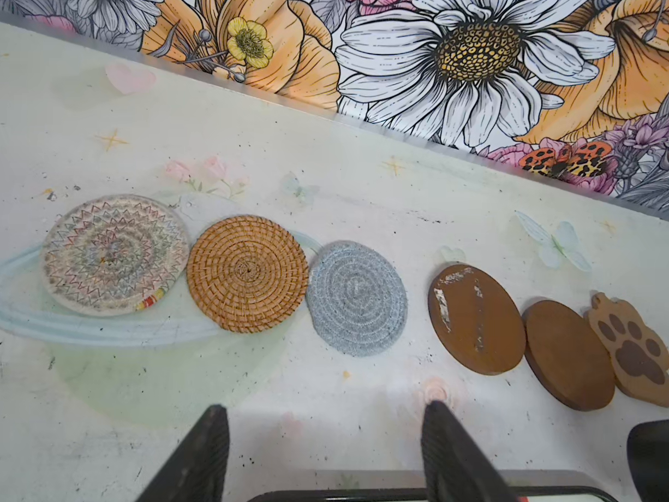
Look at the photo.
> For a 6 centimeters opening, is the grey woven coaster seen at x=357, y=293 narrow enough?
no
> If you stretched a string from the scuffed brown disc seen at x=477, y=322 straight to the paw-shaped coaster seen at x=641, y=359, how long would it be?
23.0 centimeters
